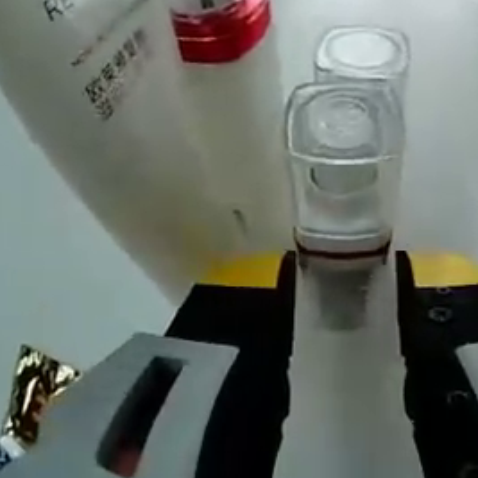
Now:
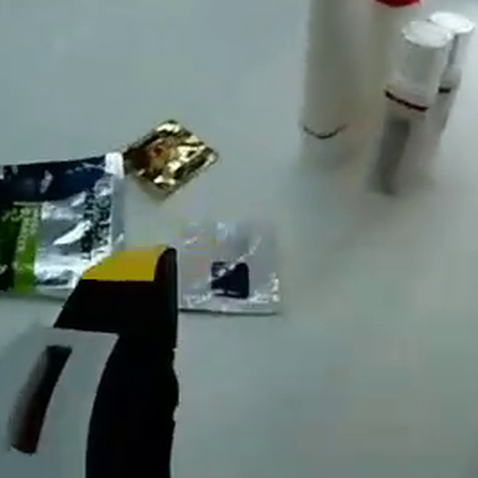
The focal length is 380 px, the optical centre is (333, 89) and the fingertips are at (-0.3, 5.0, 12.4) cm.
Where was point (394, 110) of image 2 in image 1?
[327, 267]
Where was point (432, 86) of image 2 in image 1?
[383, 204]
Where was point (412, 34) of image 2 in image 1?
[314, 140]
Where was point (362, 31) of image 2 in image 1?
[184, 121]
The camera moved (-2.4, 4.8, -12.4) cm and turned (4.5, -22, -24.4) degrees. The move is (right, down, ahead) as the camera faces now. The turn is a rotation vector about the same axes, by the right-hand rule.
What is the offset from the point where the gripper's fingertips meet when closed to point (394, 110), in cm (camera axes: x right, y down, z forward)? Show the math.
Same point in image 1: (327, 267)
Lens distortion: large, but it mostly cancels out here
With the camera's turn undone = (327, 267) rotated by (-4.5, 22, 24.4) degrees = (389, 322)
Parallax in y = 322 − 110 = 212 px
Pixels from centre = 322 − 89 = 233 px
Depth = (focal length × move down − pixels from centre × move ahead) / parallax = (380 × 4.8 − 233 × (-12.4)) / 212 = (1824 − (-2889.2)) / 212 = 4713.2 / 212 = 22.2 cm
Right of the camera = (x − centre x) × depth / focal length = (394 − 333) × 22.2 / 380 = 3.6 cm
Down from the camera = (y − centre y) × depth / focal length = (110 − 89) × 22.2 / 380 = 1.2 cm
From the fingertips = (right, down, depth) − fingertips = (3.6, 1.2, 22.2) − (-0.3, 5.0, 12.4) = (3.9, -3.8, 9.8) cm
Between the fingers? no
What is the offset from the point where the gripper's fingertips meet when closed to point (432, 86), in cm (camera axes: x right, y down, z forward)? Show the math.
Same point in image 1: (383, 204)
Lens distortion: small
With the camera's turn undone = (383, 204) rotated by (-4.5, 22, 24.4) degrees = (476, 297)
Parallax in y = 297 − 86 = 211 px
Pixels from centre = 297 − 89 = 208 px
Depth = (focal length × move down − pixels from centre × move ahead) / parallax = (380 × 4.8 − 208 × (-12.4)) / 211 = (1824 − (-2579.2)) / 211 = 4403.2 / 211 = 20.9 cm
Right of the camera ≈ 5.6 cm
Down from the camera ≈ -0.2 cm
From the fingertips = (right, down, depth) − fingertips = (5.6, -0.2, 20.9) − (-0.3, 5.0, 12.4) = (5.9, -5.2, 8.5) cm
Between the fingers? no
